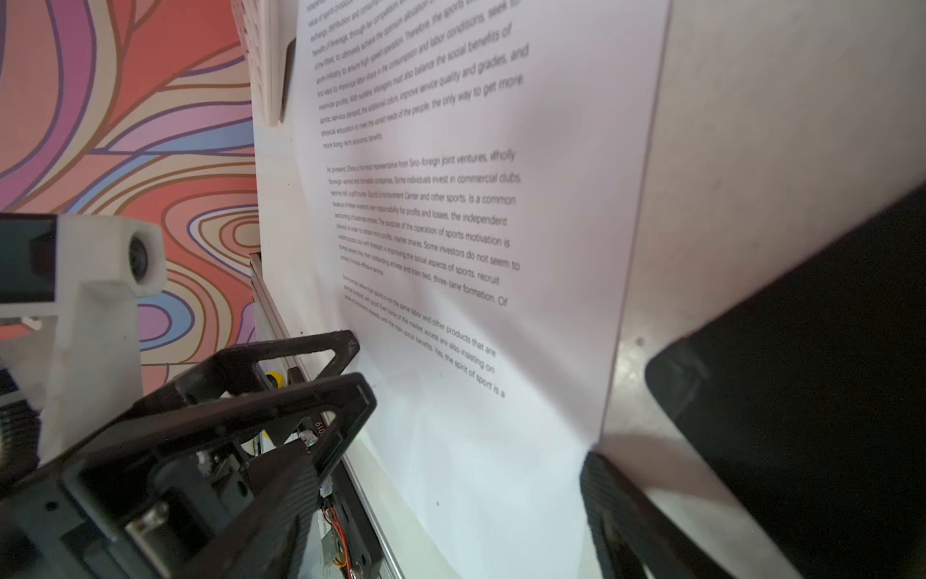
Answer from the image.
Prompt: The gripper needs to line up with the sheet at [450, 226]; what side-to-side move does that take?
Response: Right 0.3 cm.

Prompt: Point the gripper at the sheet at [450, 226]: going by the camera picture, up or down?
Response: Up.

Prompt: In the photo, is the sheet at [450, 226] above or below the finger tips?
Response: Above.

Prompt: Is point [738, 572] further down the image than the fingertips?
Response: Yes.

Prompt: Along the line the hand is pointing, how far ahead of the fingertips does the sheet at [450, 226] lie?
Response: 6.2 cm.

